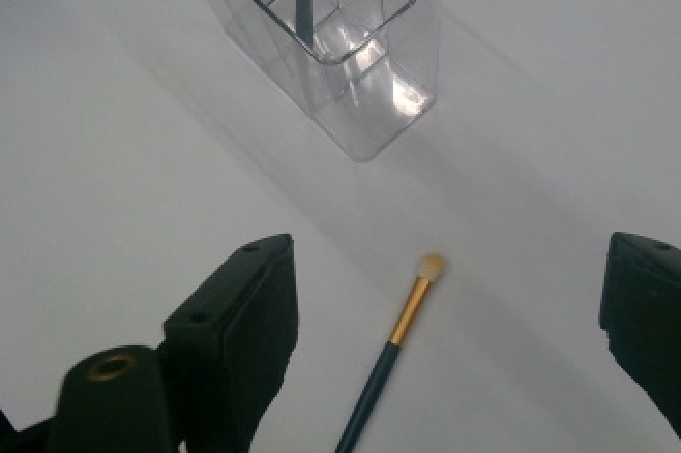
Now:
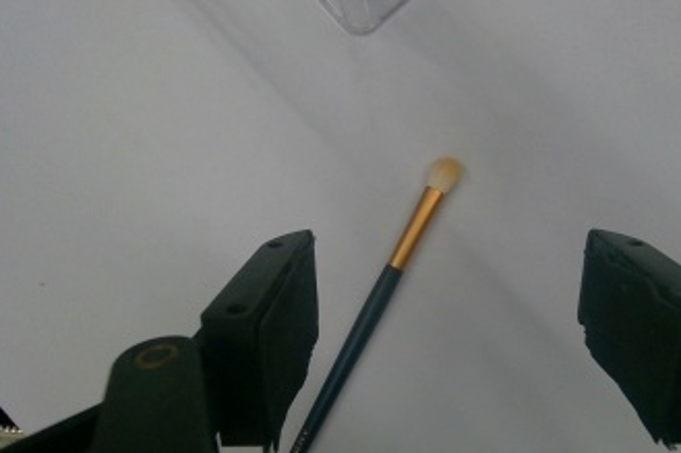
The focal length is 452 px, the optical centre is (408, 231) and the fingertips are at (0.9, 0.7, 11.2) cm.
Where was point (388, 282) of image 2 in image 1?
[388, 356]
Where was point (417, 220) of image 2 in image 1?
[410, 304]
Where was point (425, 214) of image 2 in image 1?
[417, 299]
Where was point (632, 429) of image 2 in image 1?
out of view
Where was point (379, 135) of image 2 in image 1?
[378, 238]
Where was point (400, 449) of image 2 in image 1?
out of view
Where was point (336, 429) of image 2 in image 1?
out of view
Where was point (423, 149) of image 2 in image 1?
[413, 249]
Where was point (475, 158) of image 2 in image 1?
[458, 252]
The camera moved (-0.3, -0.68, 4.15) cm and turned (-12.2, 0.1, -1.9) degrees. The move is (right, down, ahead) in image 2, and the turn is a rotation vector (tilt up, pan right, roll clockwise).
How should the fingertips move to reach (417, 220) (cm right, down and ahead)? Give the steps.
Match in image 1: (410, 304)
Lens distortion: small, but the parallax is too slight for a reliable depth
Estimated depth ≈ 17.6 cm
Right of the camera = (x - centre x) · depth / focal length = (417 - 408) · 17.6 / 452 = 0.4 cm
Down from the camera = (y - centre y) · depth / focal length = (220 - 231) · 17.6 / 452 = -0.4 cm
Offset = (right, down, depth) - fingertips = (0.4, -0.4, 17.6) - (0.9, 0.7, 11.2) = (-0.5, -1.1, 6.4) cm
Between the fingers? no
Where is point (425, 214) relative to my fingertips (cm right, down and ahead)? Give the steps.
Match in image 1: (417, 299)
Lens distortion: small, but the parallax is too slight for a reliable depth
Estimated depth ≈ 17.6 cm
Right of the camera = (x - centre x) · depth / focal length = (425 - 408) · 17.6 / 452 = 0.7 cm
Down from the camera = (y - centre y) · depth / focal length = (214 - 231) · 17.6 / 452 = -0.7 cm
Offset = (right, down, depth) - fingertips = (0.7, -0.7, 17.6) - (0.9, 0.7, 11.2) = (-0.2, -1.4, 6.4) cm
Between the fingers? no
